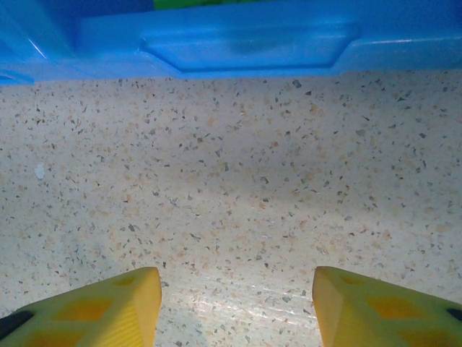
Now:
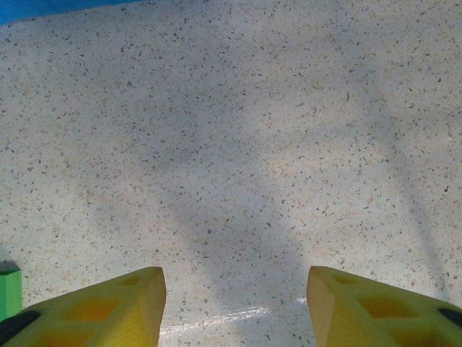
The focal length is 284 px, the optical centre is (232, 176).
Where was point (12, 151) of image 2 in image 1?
[266, 265]
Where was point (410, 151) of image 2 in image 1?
out of view
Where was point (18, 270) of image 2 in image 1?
out of view
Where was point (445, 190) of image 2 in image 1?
out of view
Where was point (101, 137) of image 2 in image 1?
[418, 288]
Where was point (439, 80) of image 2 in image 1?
out of view
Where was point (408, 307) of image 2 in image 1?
on the gripper
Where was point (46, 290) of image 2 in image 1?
out of view
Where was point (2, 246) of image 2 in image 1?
out of view
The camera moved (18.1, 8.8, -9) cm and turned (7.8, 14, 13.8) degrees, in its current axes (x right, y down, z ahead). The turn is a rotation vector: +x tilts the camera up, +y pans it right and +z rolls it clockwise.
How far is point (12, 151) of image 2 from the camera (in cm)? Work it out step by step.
Same point in image 1: (266, 265)
Lens distortion: small
With the camera's turn undone = (266, 265) rotated by (-7.8, -14, -13.8) degrees = (223, 306)
Shift in x = 223 - 12 = 211 px
Pixels from centre = 223 - 232 = -9 px
Depth = (focal length * move right - pixels from centre * move ahead) / shift = (284 * 18.1 - (-9) * (-9)) / 211 = (5140.4 - 81) / 211 = 5059.4 / 211 = 24.0 cm
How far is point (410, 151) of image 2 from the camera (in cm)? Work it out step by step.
Same point in image 1: out of view, so can't triangulate
Depth by eye: about 24.9 cm
